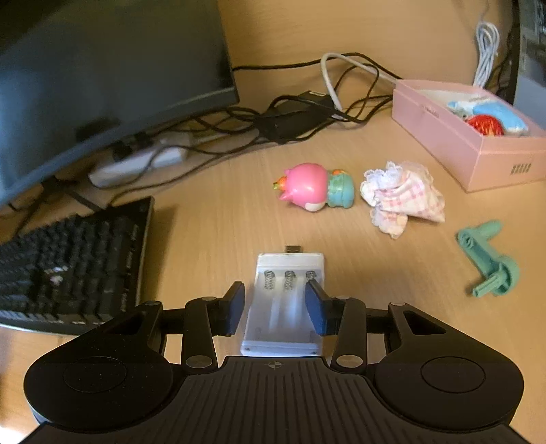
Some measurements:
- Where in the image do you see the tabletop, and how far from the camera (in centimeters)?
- (205, 232), 23.7 cm
